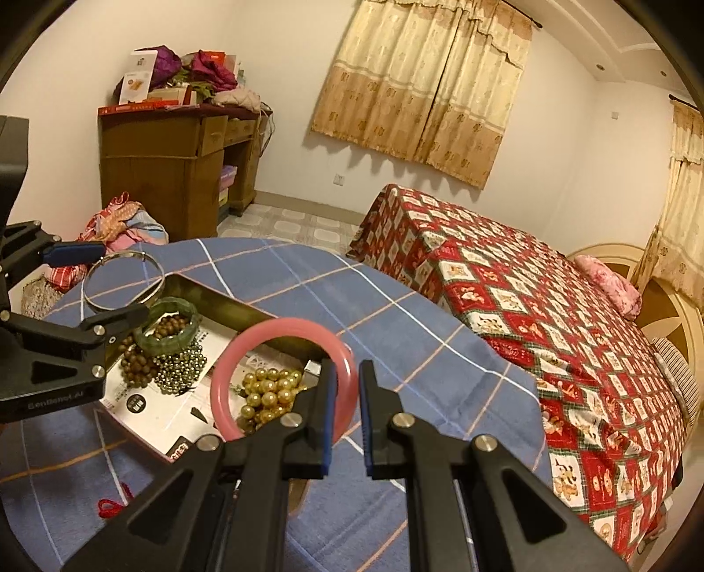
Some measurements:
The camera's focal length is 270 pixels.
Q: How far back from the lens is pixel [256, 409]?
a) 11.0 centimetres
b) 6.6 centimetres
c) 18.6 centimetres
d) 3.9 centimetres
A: c
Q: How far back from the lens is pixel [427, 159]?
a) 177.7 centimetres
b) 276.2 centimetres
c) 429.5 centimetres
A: a
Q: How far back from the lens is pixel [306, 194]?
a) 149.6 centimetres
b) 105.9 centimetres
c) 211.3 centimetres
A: c
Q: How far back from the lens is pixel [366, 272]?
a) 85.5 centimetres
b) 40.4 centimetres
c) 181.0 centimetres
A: b
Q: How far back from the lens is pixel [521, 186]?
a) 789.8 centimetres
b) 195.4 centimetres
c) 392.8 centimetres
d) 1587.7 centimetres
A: b
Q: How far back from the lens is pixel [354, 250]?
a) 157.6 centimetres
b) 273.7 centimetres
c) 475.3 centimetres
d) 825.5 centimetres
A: a
